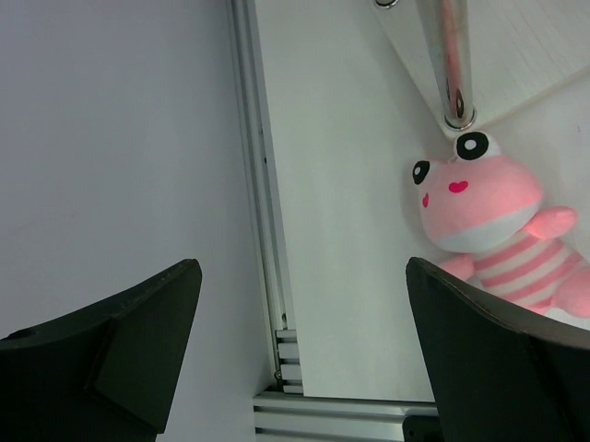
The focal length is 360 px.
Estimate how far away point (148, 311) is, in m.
0.10
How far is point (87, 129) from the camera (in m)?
0.36
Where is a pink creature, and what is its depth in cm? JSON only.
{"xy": [480, 198], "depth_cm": 31.3}
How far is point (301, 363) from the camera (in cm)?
48.2
